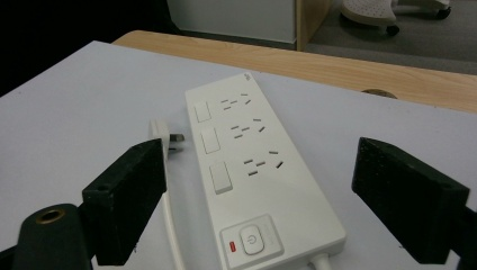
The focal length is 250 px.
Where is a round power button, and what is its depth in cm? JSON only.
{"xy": [252, 241], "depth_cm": 16.4}
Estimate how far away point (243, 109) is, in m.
0.256
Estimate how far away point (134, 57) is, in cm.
43.6
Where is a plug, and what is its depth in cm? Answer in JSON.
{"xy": [168, 136], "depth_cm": 24.0}
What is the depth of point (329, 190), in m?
0.207
